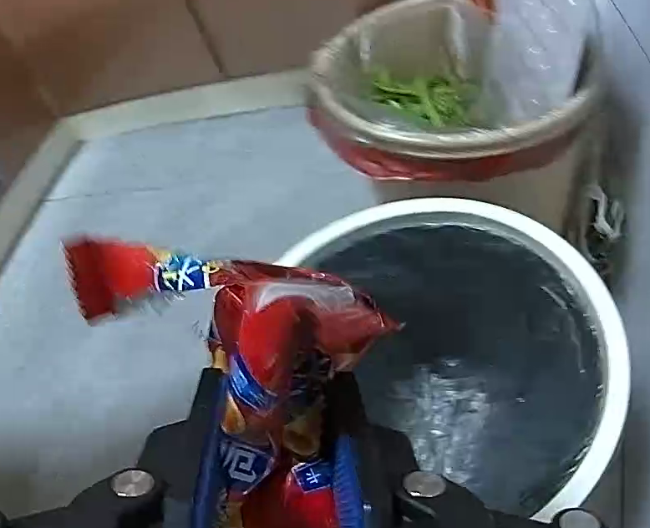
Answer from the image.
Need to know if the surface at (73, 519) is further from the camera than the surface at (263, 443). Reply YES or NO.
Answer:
NO.
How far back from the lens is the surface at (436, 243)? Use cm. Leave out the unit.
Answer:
36.6
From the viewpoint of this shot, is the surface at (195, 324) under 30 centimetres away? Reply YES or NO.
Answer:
NO.
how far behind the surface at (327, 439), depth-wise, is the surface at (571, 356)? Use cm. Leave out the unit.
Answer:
21.7
